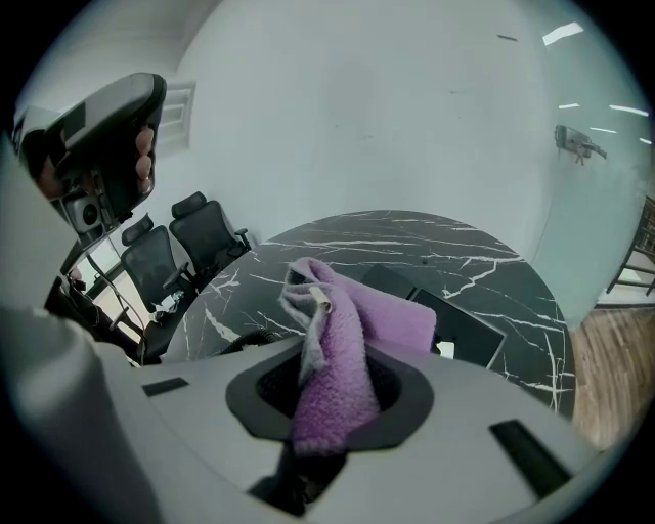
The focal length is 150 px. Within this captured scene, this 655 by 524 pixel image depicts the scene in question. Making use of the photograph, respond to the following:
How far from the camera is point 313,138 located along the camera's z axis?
25.24 inches

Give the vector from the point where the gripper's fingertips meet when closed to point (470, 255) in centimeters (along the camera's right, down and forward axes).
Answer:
(28.7, -6.1, 14.1)

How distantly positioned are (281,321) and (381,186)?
662 mm

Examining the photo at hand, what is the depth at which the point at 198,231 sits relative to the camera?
115.5cm

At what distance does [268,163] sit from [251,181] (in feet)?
0.761

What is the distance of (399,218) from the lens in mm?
459

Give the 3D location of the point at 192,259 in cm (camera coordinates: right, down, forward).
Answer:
(-121.8, 0.1, 111.3)

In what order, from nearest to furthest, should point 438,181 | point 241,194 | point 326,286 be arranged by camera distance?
point 326,286
point 438,181
point 241,194

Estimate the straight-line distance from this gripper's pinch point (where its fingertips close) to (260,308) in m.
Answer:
0.207

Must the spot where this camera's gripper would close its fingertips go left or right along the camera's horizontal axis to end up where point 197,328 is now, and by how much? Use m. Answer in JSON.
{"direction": "left", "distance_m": 0.275}

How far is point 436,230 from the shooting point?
35.1 cm

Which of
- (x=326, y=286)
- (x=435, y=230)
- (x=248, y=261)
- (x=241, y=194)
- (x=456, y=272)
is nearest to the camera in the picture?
(x=326, y=286)

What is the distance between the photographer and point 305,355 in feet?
0.244

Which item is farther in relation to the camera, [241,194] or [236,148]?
[241,194]

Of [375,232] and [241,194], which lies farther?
[241,194]

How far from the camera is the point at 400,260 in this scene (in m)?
0.292

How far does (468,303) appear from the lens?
0.571 ft

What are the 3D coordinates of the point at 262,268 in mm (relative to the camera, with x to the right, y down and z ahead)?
(-180, 25, 393)

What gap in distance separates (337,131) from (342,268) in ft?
2.137

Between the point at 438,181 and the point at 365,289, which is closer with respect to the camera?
the point at 365,289

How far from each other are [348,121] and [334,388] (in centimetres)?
81.5

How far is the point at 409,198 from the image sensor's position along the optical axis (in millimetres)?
607

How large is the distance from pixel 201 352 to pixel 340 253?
13.77 inches

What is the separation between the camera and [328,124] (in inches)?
22.68

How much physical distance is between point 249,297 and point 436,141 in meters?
0.798

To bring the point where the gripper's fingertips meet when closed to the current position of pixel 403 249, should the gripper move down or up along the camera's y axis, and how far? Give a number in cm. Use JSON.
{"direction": "up", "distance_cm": 7.5}

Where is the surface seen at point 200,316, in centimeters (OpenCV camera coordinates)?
(-29.7, 13.1, 28.1)
